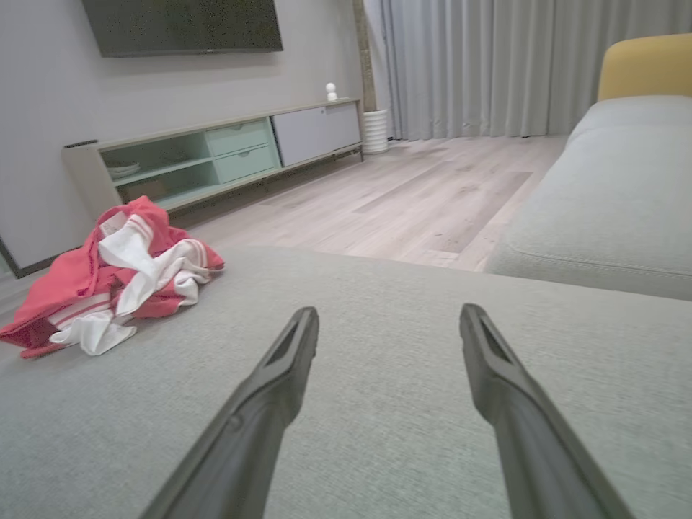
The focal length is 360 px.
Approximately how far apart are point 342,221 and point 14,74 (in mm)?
1598

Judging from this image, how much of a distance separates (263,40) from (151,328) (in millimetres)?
2716

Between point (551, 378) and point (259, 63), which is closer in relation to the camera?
point (551, 378)

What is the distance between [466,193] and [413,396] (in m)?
1.833

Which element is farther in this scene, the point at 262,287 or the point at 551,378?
the point at 262,287

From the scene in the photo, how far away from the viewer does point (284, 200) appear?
2.358m

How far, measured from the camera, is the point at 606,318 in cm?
27.2

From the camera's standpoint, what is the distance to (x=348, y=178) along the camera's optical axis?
2645mm

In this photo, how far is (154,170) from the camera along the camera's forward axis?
197.8 centimetres

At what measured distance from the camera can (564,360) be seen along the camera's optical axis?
234mm

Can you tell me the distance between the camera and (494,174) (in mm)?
2201

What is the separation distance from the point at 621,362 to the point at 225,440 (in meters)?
0.267

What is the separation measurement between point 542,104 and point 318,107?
1.984 meters

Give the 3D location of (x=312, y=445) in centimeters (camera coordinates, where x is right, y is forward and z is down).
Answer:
(-2.1, 21.5, 11.6)

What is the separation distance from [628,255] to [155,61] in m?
2.499

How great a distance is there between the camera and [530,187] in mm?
1838

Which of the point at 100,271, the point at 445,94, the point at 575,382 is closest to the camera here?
the point at 575,382

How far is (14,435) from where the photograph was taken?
0.968 feet

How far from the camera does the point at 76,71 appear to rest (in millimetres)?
1896

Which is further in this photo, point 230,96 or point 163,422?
point 230,96

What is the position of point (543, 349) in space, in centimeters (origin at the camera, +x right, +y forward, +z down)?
(14.8, 24.8, 6.8)

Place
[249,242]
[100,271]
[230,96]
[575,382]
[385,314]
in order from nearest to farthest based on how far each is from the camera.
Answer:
[575,382]
[385,314]
[100,271]
[249,242]
[230,96]

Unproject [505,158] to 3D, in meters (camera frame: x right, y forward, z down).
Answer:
(1.156, 2.527, -0.736)
